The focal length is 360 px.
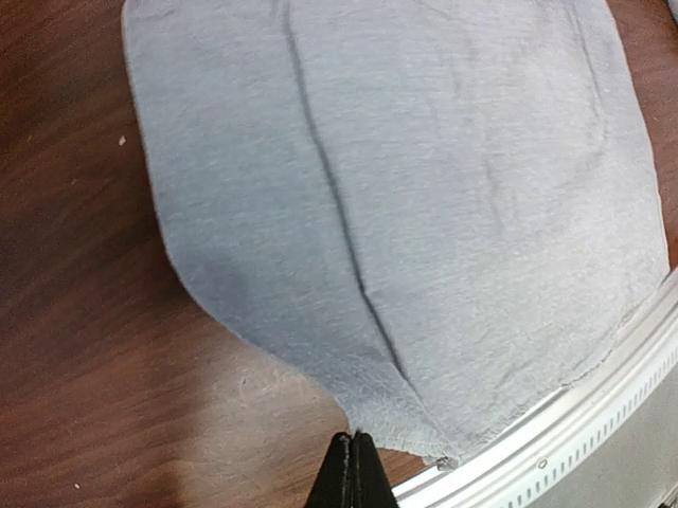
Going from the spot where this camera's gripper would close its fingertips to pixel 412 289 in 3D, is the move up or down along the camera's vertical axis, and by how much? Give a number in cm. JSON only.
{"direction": "up", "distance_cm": 3.9}

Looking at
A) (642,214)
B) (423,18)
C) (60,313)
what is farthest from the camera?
(642,214)

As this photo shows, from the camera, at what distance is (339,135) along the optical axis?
188mm

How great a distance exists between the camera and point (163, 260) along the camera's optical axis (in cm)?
18.0

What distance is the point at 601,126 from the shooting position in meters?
0.24

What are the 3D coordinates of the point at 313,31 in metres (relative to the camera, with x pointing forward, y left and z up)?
(0.177, 0.020, 0.137)

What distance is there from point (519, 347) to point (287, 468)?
0.597ft

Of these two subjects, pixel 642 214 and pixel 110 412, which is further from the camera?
pixel 642 214

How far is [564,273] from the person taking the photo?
237 millimetres

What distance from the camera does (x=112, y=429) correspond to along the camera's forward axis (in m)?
0.18

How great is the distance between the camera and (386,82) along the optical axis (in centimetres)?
19.1

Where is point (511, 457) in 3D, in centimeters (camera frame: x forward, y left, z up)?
(25.3, -14.0, -16.5)

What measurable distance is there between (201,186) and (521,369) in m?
0.24

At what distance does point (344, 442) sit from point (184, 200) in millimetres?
149

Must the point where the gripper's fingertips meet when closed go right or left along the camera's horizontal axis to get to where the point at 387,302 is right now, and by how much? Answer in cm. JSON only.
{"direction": "right", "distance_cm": 2.1}

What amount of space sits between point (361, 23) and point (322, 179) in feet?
0.34

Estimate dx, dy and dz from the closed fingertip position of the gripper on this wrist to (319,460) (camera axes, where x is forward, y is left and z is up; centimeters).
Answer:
(12.1, 2.0, -7.9)

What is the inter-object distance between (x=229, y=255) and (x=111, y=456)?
0.548 feet

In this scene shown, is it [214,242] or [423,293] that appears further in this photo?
[423,293]

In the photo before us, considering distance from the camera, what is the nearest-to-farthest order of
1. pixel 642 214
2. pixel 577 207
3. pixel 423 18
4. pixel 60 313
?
pixel 60 313 < pixel 423 18 < pixel 577 207 < pixel 642 214

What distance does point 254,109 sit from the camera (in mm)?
178

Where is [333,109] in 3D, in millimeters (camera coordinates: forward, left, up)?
(186, 8, 87)

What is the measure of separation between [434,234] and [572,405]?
22.1 centimetres

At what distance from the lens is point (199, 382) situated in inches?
7.53

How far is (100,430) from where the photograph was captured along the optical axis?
0.18m

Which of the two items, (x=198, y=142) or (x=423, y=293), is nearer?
(x=198, y=142)

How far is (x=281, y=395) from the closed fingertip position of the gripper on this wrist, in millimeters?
121
